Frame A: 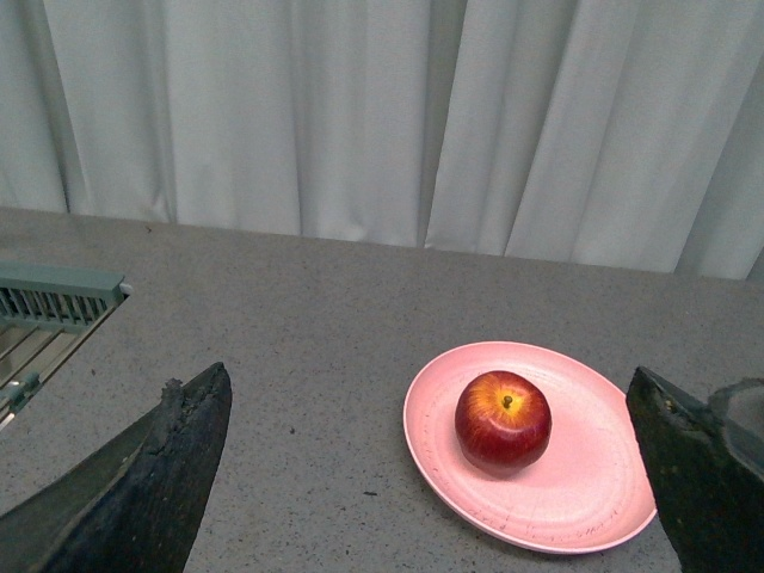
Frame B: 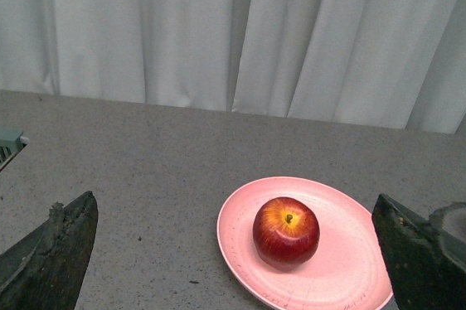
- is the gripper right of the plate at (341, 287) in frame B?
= no
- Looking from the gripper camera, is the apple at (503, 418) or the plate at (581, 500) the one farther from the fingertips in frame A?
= plate
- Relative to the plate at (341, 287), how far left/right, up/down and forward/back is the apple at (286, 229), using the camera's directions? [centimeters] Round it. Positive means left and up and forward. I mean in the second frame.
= (7, 7, -1)
